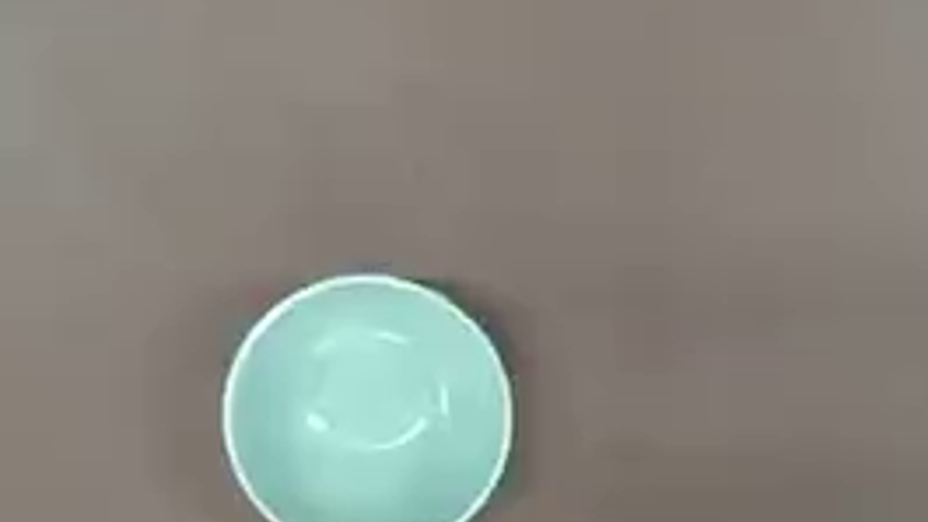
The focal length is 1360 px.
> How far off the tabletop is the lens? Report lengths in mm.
The camera is at 614 mm.
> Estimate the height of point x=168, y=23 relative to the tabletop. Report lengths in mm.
Its height is 0 mm.
